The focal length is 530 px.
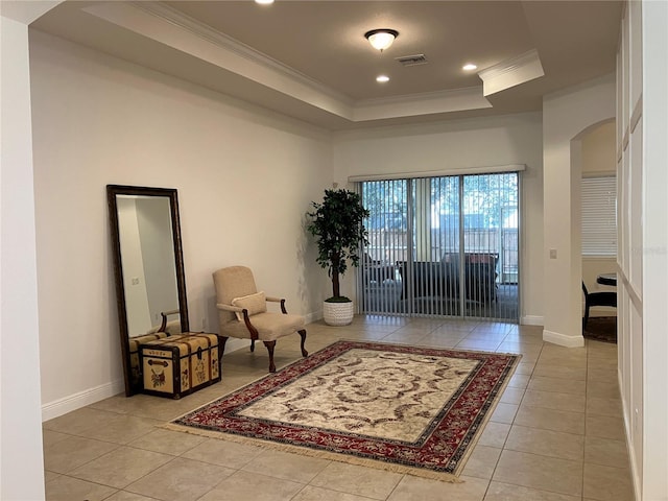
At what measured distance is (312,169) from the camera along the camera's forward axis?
791 centimetres

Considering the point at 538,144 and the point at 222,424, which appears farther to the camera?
the point at 538,144

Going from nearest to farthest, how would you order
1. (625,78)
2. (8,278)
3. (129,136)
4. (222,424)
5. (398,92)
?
(8,278) → (625,78) → (222,424) → (129,136) → (398,92)

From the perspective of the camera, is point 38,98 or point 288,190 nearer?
point 38,98

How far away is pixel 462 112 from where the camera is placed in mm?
7211

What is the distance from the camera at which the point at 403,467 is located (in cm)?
314

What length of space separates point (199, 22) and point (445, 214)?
15.2ft

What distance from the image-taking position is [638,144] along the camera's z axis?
244cm

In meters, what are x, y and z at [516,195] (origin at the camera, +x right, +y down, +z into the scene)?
(2.56, -0.77, 7.48)

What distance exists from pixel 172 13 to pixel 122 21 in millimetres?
484

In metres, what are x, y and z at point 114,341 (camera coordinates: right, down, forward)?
(-1.91, 0.79, 4.61)

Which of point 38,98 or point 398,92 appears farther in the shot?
point 398,92

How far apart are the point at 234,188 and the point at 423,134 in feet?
10.7

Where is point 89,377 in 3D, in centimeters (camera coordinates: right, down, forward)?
(-202, 105, 438)

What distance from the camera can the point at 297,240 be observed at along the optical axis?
7535 millimetres

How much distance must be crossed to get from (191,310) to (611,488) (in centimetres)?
405

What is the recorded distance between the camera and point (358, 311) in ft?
28.3

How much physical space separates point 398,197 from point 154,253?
14.2 ft

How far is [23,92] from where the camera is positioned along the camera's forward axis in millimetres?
2330

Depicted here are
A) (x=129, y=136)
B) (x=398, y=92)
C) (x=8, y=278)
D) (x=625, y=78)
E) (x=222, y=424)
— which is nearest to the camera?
(x=8, y=278)

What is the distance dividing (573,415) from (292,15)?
12.7 feet

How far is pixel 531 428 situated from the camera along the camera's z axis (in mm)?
3697

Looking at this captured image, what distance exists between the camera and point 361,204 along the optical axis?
8.43m
